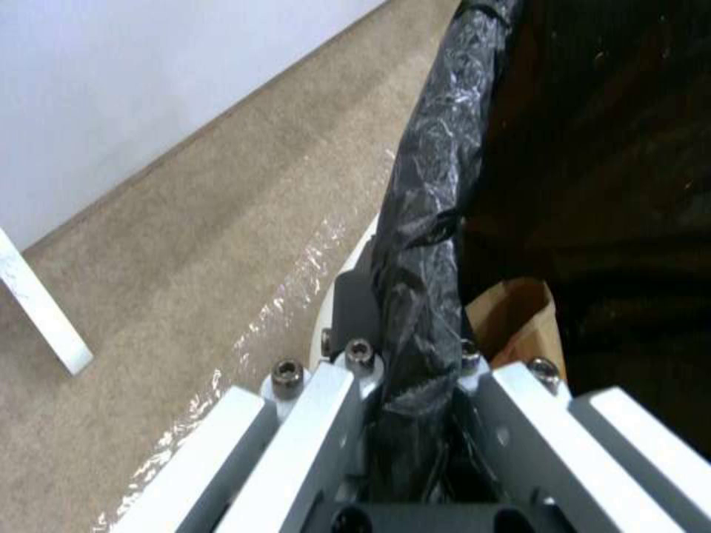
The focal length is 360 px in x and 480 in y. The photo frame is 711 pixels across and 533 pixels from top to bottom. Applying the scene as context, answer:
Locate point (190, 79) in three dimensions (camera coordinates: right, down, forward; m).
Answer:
(-0.232, -0.199, 0.521)

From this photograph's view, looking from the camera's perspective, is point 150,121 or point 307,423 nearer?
point 307,423

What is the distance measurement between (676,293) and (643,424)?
182 millimetres

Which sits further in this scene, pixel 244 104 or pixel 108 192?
pixel 244 104

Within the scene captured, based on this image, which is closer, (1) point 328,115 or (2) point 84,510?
(2) point 84,510

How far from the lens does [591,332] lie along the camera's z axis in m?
0.237

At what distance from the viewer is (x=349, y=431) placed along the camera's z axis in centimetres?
8.6

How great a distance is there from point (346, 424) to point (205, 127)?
60.1cm

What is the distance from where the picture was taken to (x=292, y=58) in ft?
2.314

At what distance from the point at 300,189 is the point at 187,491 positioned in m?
0.557

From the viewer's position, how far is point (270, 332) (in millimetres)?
488

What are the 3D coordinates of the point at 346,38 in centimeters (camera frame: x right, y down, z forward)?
(-1.5, -38.5, 82.4)

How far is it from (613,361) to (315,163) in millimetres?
503

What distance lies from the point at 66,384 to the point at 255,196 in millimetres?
299

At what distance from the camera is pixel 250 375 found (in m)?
0.457

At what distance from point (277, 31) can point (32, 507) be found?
1.905 ft

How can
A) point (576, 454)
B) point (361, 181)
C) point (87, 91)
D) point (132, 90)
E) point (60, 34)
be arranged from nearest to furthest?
1. point (576, 454)
2. point (60, 34)
3. point (87, 91)
4. point (132, 90)
5. point (361, 181)

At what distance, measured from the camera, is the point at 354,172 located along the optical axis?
65.1 centimetres

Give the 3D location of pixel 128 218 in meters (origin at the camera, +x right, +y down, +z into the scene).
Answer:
(-0.314, -0.049, 0.508)

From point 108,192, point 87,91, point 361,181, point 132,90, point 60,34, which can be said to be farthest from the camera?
point 361,181

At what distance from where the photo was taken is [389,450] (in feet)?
0.299

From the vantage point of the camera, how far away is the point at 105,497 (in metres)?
0.371

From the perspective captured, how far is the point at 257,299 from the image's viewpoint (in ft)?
1.648
